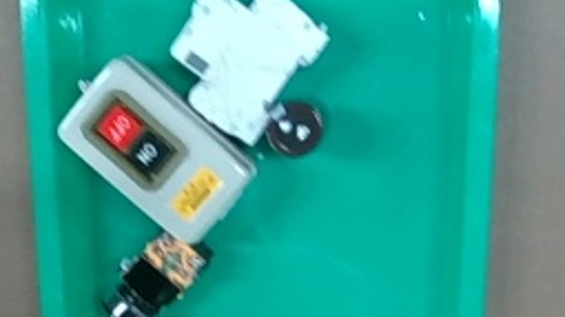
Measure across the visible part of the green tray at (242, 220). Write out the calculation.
Actual size ≈ 26.1 cm
Opposite edges: (36, 220), (488, 220)
Apparent size = 488 - 36 = 452 px
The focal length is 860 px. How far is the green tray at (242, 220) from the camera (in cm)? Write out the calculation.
Depth = focal length * actual size / apparent size = 860 * 26.1 / 452 = 49.7 cm
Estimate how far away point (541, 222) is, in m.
0.512
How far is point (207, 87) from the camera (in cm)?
47.2
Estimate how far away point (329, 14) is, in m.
0.488
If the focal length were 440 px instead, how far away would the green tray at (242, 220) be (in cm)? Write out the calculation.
Depth = focal length * actual size / apparent size = 440 * 26.1 / 452 = 25.4 cm
